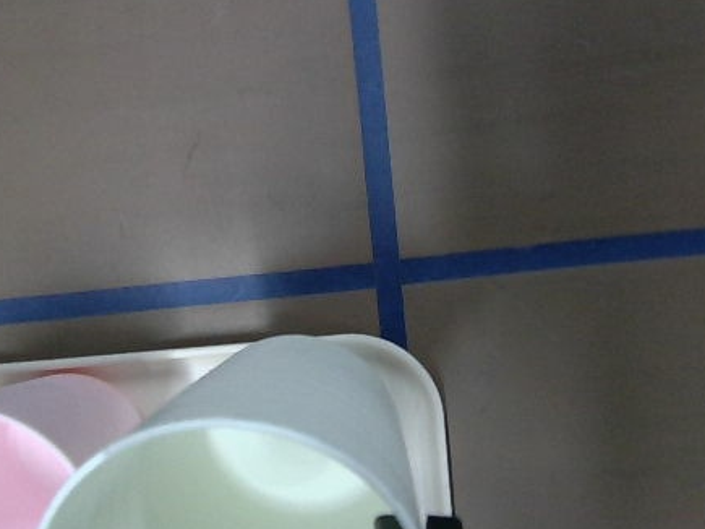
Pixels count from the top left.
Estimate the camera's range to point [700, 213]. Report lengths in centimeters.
The z-distance from the camera to point [700, 213] is 27.9 cm.

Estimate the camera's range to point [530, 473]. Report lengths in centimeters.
The z-distance from the camera to point [530, 473] is 29.2 cm.

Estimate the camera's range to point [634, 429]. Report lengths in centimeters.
The z-distance from the camera to point [634, 429] is 28.8 cm.

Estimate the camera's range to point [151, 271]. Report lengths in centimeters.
The z-distance from the camera to point [151, 271] is 29.1 cm.

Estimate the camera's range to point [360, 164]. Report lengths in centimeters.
The z-distance from the camera to point [360, 164] is 28.3 cm.

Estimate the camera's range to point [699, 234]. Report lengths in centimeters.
The z-distance from the camera to point [699, 234] is 28.0 cm.

